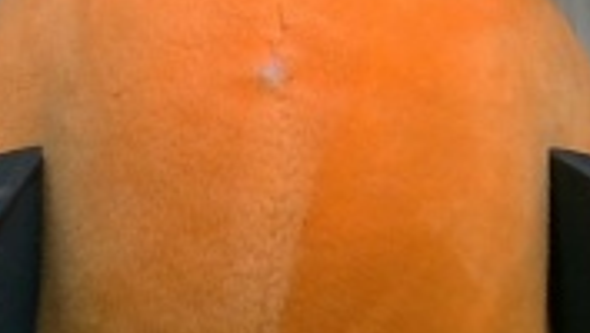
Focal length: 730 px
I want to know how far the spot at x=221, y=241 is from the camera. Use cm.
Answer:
7.7cm
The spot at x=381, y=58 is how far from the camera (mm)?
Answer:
85mm
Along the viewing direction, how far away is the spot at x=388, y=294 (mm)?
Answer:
78mm
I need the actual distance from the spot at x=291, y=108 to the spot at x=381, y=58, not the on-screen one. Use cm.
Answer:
1.3cm
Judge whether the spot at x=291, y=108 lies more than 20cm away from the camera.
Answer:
No
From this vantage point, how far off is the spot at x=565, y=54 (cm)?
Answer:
10.3cm
